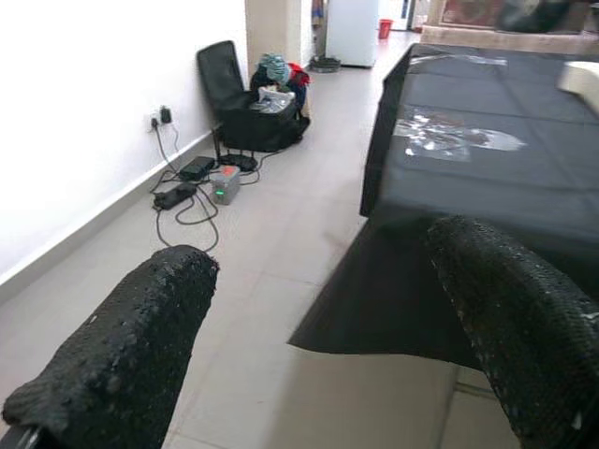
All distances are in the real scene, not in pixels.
d(the point at [473, 170], the point at [47, 265]) - 126.2 cm.
the point at [455, 55] distance from lens - 85.2 cm.
farther from viewpoint the point at [109, 416] vs the point at [47, 265] - The point at [47, 265].
the point at [473, 170] z-depth - 39.5 cm.
distance camera to the point at [273, 424] - 82.4 cm.
the point at [173, 371] observed depth - 7.5 cm.
measured depth of the point at [440, 163] - 40.9 cm.
